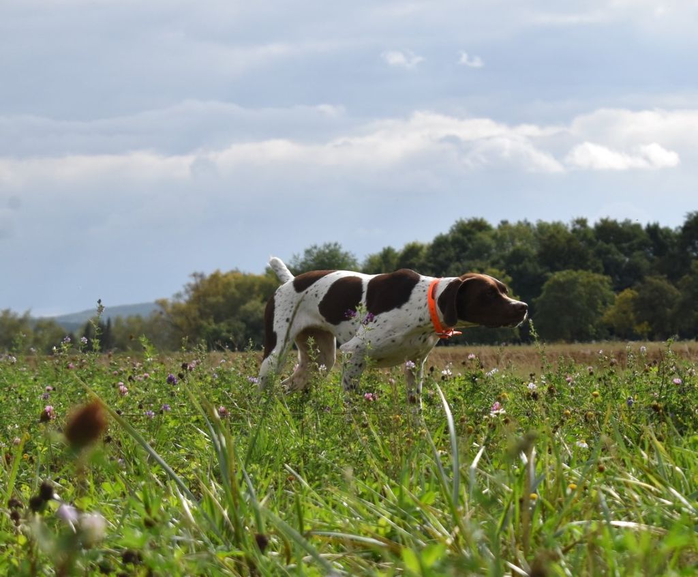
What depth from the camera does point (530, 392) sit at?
5961 mm

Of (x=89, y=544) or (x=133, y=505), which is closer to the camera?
(x=89, y=544)

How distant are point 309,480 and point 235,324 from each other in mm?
64311

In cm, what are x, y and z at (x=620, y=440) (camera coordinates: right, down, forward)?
(116, 65, 378)

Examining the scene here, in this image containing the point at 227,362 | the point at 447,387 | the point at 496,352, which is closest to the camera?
the point at 447,387

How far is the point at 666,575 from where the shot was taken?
85.8 inches

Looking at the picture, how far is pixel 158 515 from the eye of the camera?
2771mm

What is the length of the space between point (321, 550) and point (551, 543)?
2.39ft

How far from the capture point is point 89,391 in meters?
2.78

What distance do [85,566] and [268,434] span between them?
2249 millimetres

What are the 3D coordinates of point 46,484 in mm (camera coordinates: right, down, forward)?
(-759, 492, 2230)

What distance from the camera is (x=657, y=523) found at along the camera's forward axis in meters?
2.93

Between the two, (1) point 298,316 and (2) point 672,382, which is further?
(1) point 298,316

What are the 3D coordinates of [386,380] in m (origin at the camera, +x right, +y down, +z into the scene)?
(0.34, 0.84, 8.19)

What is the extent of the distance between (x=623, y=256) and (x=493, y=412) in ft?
231

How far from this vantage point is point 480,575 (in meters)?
2.47

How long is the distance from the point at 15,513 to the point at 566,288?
6123 cm

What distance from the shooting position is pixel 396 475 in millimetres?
3906

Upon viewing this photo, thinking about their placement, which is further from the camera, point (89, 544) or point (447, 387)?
point (447, 387)

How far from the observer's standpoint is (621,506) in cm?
338

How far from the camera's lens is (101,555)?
2793 millimetres

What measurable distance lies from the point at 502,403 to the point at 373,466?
8.75 feet

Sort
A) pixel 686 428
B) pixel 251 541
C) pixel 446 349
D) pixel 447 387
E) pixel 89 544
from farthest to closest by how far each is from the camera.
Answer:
pixel 446 349
pixel 447 387
pixel 686 428
pixel 251 541
pixel 89 544
